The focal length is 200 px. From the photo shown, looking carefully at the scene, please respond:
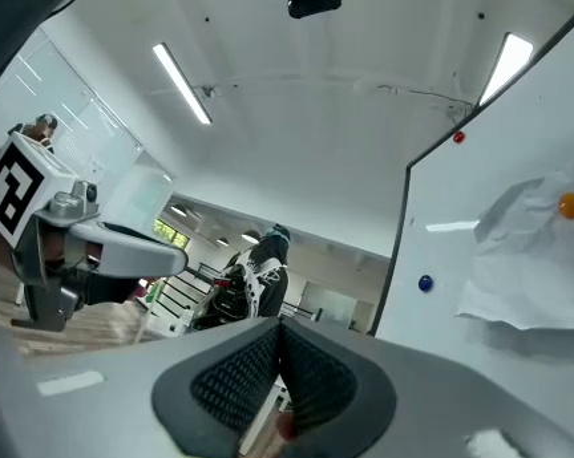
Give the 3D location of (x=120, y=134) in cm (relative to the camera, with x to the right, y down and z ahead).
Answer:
(-258.1, -143.6, 236.6)

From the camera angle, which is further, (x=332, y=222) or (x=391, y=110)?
(x=332, y=222)

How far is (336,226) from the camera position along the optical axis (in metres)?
2.90

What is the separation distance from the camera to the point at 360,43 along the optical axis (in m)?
1.61

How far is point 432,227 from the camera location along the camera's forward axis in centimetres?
37.7

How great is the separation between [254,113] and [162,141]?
180.0cm

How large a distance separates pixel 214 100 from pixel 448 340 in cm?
372.8

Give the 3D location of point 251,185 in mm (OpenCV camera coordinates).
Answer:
(-603, -751, 3348)

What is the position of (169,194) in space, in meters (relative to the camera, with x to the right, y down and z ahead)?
(-2.311, -0.664, 3.563)

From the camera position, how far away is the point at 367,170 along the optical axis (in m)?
3.18

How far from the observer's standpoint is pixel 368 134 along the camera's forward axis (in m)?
2.61

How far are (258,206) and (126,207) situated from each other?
2.32 meters

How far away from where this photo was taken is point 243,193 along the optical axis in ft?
10.86

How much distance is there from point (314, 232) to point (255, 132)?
204.9cm

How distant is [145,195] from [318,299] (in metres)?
5.02

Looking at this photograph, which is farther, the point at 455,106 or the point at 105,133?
the point at 105,133

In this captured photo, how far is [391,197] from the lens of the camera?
2944 millimetres

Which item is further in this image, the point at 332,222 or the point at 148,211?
the point at 148,211

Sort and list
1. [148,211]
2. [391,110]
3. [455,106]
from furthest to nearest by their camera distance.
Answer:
[148,211]
[391,110]
[455,106]

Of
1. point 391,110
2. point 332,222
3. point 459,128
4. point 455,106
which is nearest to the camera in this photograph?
point 459,128

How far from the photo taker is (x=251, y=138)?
3.48 metres

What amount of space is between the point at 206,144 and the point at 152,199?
1.59 m

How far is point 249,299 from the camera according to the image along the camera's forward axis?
3.312 feet
